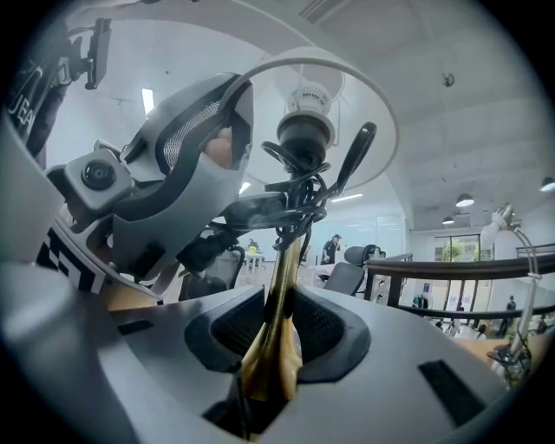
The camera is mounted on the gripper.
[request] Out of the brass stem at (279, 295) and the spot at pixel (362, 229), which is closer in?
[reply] the brass stem at (279, 295)
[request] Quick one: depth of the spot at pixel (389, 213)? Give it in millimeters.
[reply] around 3905 millimeters
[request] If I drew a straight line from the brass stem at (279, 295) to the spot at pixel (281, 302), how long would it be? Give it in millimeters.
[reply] around 6 millimeters
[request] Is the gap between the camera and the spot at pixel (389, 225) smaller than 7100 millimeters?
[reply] yep
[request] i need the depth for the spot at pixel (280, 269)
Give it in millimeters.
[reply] around 104 millimeters
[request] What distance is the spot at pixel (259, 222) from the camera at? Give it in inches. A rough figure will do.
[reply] around 4 inches
